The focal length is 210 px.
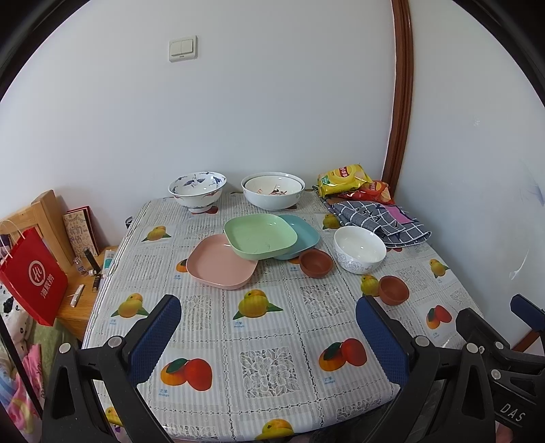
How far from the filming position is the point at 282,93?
1.882 ft

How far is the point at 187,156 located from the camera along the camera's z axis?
637mm

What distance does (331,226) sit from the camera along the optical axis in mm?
572

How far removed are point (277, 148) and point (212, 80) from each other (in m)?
0.327

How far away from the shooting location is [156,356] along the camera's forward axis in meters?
0.075

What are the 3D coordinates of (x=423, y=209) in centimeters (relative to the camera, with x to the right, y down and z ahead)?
(59.2, -10.9, 64.0)

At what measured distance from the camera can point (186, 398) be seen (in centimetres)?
21.5

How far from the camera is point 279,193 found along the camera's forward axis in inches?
27.13

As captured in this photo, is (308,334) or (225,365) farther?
(308,334)

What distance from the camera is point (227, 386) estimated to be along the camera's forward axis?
0.789ft

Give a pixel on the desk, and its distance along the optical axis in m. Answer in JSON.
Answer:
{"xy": [273, 341], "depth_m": 0.306}

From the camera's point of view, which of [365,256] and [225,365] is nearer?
[225,365]

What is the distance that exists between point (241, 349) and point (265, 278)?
158 mm

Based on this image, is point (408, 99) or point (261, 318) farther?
point (408, 99)

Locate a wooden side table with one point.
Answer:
[78, 307]

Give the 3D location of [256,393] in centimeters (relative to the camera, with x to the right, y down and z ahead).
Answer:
(-1.8, 21.9, 23.5)

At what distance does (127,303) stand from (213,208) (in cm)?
38.5

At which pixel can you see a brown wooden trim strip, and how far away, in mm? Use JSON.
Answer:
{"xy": [398, 102], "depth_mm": 585}

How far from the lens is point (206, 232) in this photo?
0.526m

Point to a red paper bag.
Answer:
[32,276]

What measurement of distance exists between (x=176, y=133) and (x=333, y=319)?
68.8 centimetres
